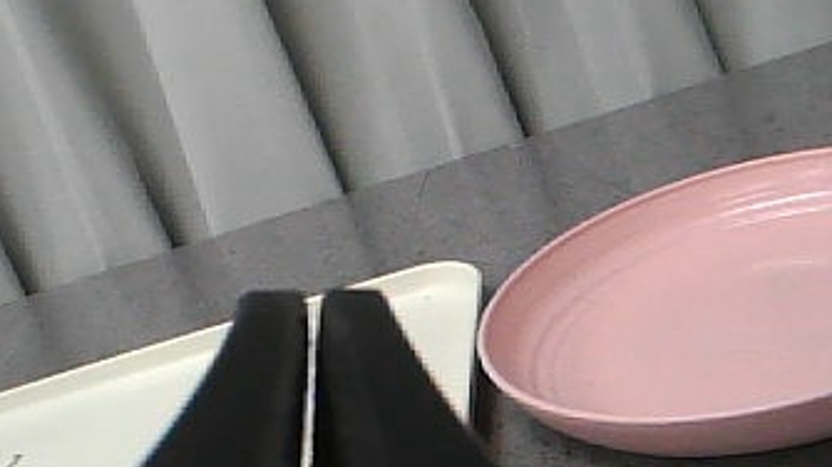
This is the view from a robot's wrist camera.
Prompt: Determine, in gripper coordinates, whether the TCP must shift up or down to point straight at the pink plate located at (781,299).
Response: down

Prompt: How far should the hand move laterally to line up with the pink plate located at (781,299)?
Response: right: 17.3 cm

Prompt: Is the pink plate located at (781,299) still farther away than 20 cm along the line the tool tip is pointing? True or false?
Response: true

